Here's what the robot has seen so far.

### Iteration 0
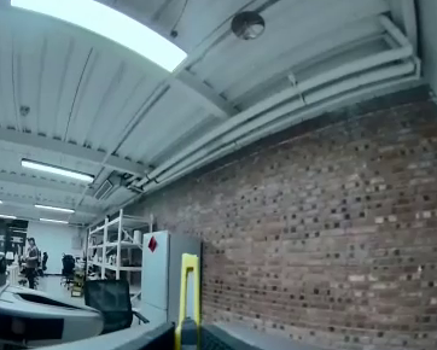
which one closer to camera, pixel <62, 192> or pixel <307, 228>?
pixel <307, 228>

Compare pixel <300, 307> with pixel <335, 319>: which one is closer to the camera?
pixel <335, 319>

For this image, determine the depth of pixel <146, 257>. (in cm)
~178 centimetres


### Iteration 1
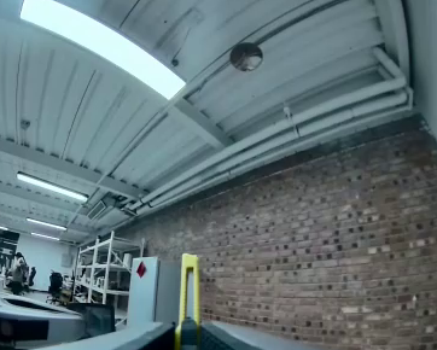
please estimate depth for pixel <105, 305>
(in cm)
~119 centimetres

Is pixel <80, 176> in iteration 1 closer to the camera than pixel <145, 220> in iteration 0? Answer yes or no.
yes

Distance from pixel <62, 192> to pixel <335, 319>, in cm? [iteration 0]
~515 centimetres

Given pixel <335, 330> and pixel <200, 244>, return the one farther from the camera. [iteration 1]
pixel <200, 244>

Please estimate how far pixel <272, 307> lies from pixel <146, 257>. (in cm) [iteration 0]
~142 centimetres

